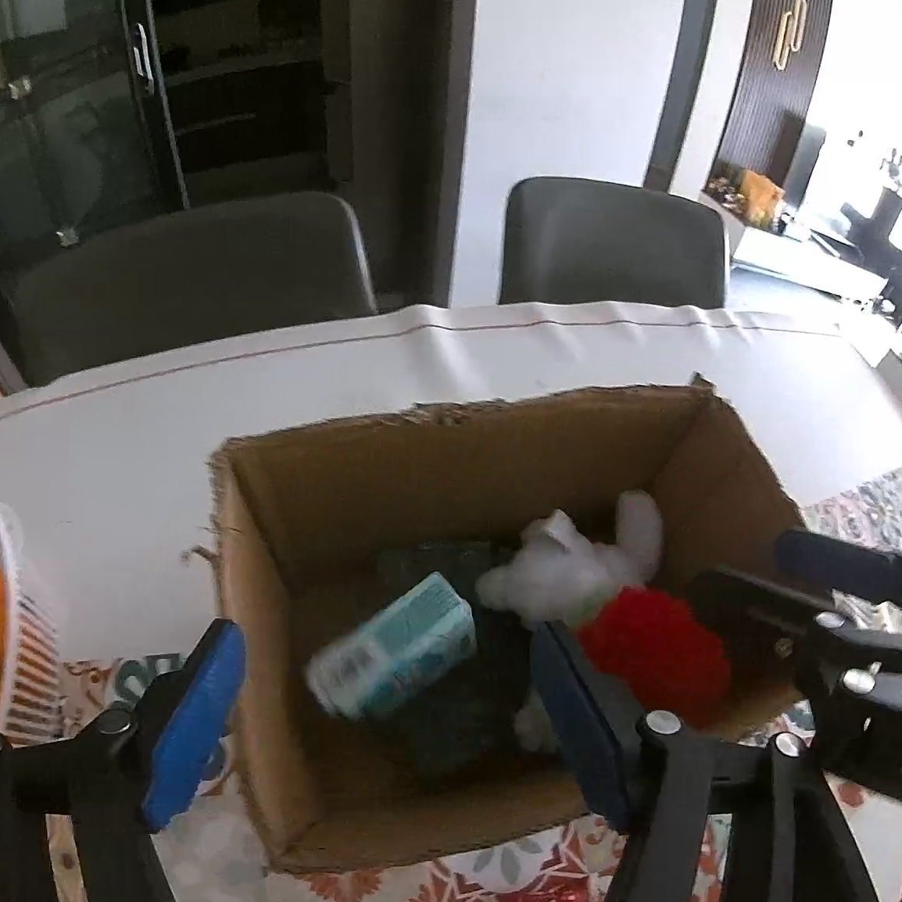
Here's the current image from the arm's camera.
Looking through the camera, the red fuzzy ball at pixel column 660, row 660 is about 0.16 metres away.
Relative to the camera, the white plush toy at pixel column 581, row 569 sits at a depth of 0.22 metres.
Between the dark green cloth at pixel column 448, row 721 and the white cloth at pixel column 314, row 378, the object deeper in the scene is the white cloth.
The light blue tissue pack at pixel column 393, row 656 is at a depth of 0.19 metres.
